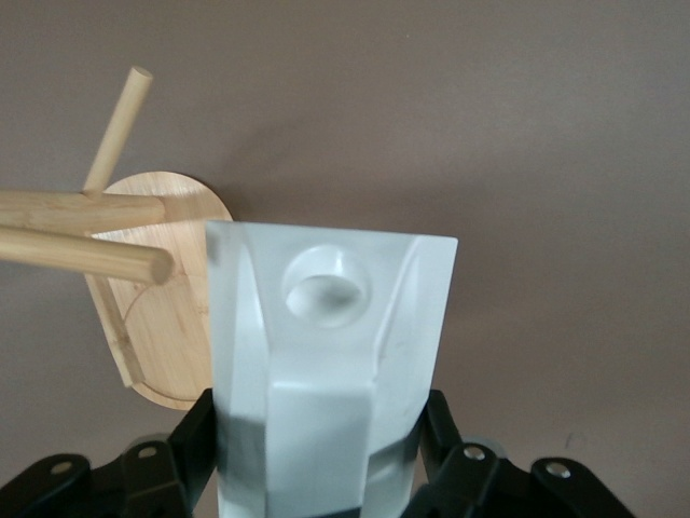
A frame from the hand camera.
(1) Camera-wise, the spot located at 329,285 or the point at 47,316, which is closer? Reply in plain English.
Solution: Pretty sure it's the spot located at 329,285.
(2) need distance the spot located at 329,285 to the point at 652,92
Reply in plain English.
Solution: roughly 478 mm
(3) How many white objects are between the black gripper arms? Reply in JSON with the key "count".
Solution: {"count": 1}
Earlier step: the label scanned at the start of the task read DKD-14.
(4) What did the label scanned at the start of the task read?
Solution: The label read DKD-14.
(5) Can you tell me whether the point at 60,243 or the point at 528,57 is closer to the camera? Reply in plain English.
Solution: The point at 60,243, by the look of it.
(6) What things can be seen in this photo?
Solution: There is a wooden stand with pegs, a white object with a round dimple, and black gripper arms, all against a plain greyish-brown surface.
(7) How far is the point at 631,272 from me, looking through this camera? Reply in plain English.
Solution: I'd say 451 mm.
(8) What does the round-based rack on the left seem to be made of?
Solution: It seems to be made of light-coloured wood.
